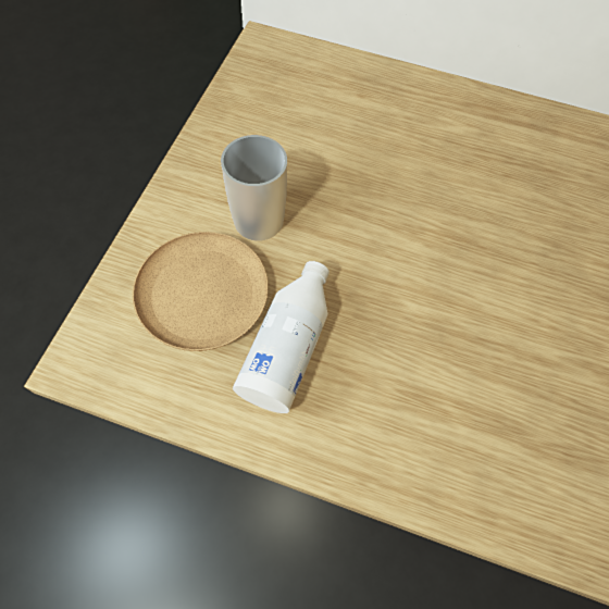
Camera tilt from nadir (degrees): 26
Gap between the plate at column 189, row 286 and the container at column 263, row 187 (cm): 1.6
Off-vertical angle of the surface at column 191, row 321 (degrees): 90
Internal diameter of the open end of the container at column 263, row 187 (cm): 6.8
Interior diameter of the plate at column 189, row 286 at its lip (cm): 15.6
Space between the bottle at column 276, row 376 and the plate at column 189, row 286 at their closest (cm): 1.1
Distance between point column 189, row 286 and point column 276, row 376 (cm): 18.1
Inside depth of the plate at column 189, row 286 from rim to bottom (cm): 1.5
